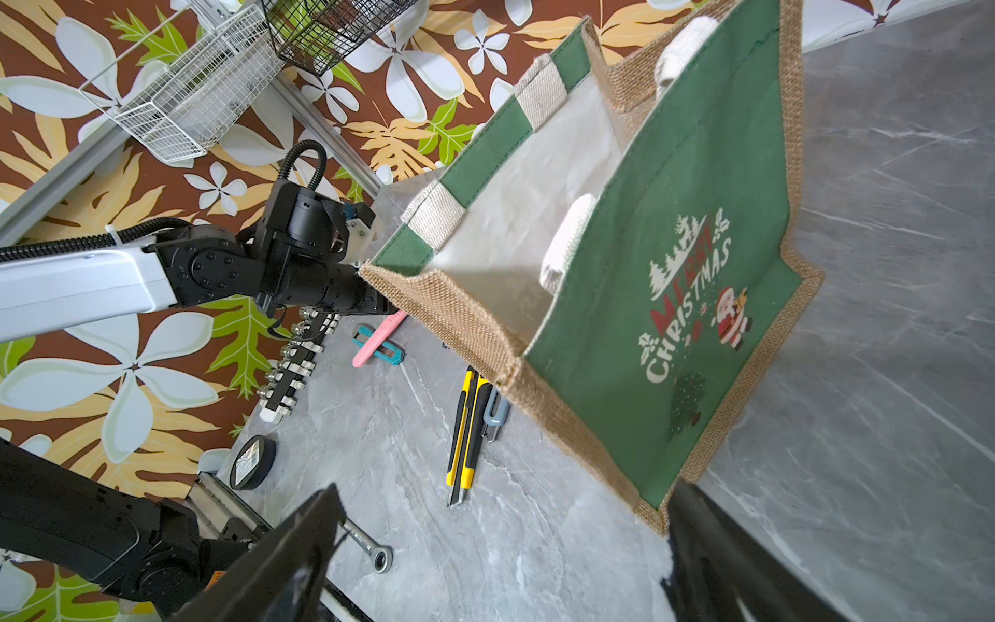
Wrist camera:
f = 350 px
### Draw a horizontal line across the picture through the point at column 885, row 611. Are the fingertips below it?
No.

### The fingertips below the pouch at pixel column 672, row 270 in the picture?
Yes.

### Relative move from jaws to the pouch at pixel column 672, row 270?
101 millimeters to the right, 17 millimeters up and 129 millimeters forward in the hand's frame.

